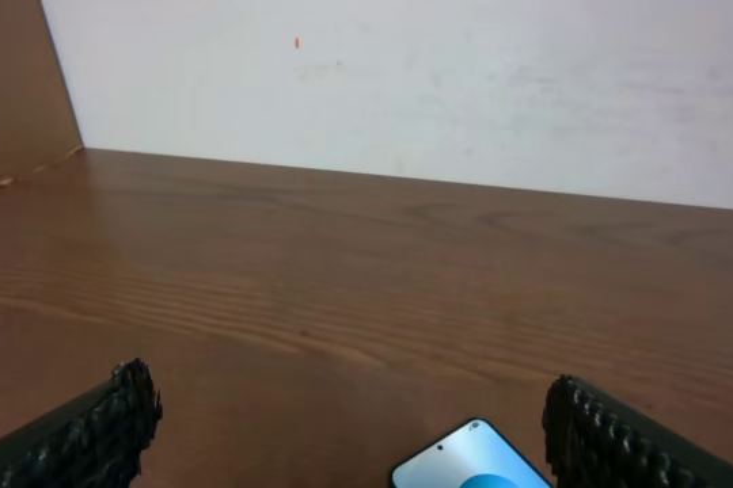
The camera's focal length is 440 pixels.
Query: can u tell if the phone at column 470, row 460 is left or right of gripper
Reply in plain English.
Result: Pretty sure it's right.
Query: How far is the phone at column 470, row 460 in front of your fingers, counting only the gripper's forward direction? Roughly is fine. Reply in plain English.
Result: 10cm forward.
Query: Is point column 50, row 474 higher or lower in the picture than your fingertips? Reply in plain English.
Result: In the picture, point column 50, row 474 appears lower than the fingertips.
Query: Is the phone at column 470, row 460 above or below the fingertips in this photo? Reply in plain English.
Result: In the photo, the phone at column 470, row 460 is below the fingertips.
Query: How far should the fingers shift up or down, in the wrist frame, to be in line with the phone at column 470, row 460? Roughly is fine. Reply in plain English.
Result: Looks like 15cm down.
